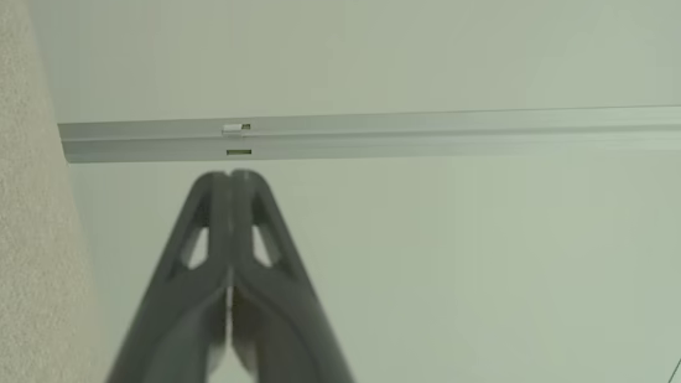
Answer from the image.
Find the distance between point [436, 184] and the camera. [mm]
860 millimeters
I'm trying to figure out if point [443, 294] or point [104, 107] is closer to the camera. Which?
point [104, 107]
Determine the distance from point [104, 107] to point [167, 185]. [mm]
151 millimeters
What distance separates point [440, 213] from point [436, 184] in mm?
53 millimeters
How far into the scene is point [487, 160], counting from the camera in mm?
844 millimeters
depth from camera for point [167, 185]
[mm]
835 millimeters
